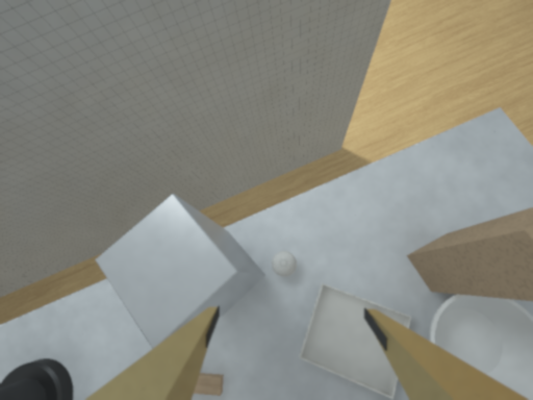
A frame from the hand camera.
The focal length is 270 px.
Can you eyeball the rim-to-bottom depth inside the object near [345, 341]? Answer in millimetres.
11
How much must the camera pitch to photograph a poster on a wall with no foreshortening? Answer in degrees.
73
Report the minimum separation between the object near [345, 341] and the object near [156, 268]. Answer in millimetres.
67
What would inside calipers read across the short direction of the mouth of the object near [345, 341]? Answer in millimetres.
82
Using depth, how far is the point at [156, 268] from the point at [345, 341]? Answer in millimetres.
238
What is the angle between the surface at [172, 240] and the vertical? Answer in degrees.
90
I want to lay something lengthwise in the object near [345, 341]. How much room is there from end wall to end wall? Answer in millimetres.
99
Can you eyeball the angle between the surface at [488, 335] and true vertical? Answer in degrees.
90
